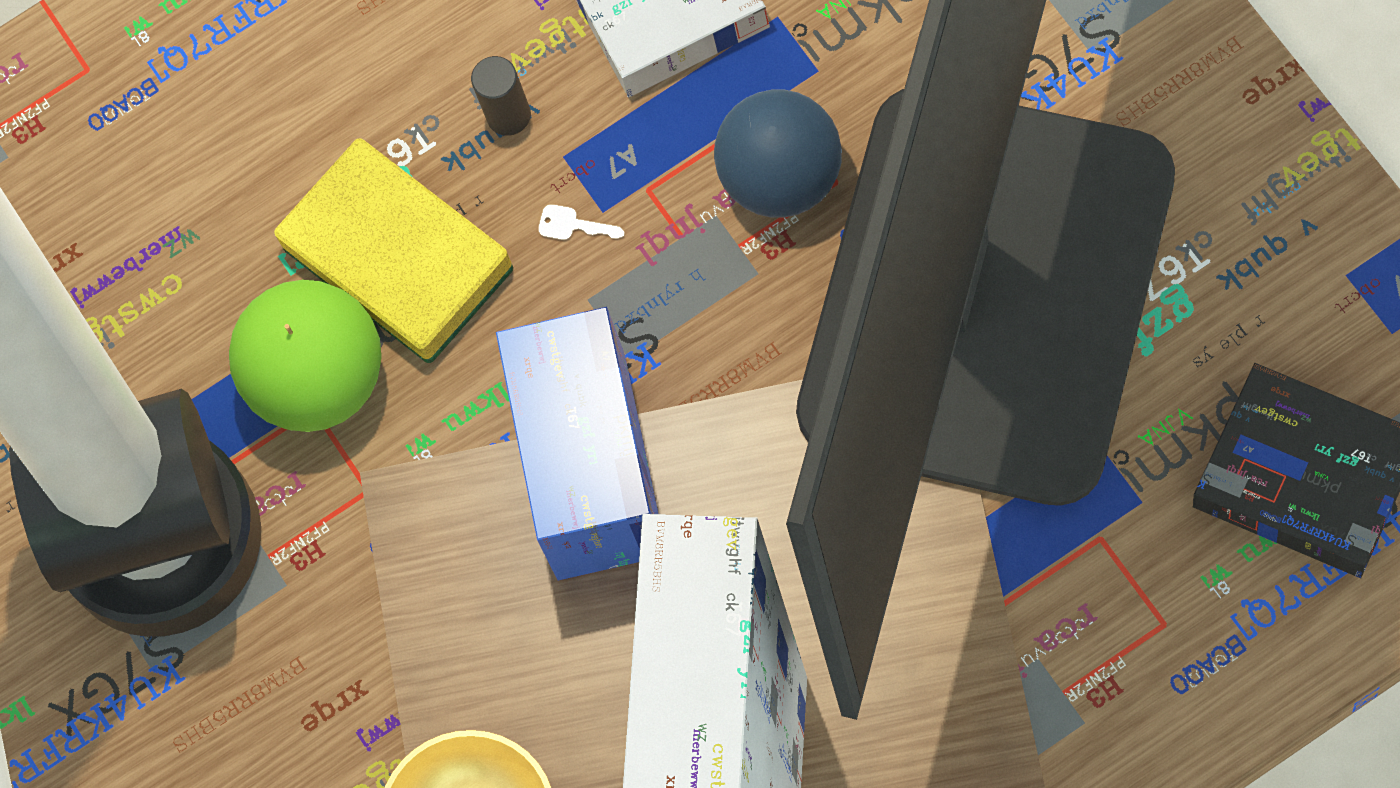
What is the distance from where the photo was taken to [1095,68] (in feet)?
6.873

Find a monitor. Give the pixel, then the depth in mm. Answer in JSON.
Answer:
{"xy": [1010, 297], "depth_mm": 2043}

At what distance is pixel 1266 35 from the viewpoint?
6.859ft

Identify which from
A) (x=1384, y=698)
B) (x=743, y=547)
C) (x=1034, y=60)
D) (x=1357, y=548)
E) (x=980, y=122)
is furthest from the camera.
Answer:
(x=1384, y=698)

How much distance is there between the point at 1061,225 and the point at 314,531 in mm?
443

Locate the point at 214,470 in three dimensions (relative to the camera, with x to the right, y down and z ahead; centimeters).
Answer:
(-26.0, 4.1, 200.6)

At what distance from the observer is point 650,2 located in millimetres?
2104

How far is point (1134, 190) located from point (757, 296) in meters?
0.215

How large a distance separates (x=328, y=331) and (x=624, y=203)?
19.3 centimetres

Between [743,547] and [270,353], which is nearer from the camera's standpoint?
[743,547]

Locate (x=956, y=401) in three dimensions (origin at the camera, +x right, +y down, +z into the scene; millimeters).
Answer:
(139, 4, 2028)

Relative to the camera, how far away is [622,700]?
2.004 metres

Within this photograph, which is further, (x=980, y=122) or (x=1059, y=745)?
(x=1059, y=745)

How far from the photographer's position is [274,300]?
2.025 meters

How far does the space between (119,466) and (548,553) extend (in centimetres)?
23.6

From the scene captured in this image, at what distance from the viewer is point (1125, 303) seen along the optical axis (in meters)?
2.035

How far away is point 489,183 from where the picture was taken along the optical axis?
2.111 meters

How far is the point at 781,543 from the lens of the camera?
6.636 feet

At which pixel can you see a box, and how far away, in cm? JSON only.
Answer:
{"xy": [578, 441], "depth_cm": 197.0}
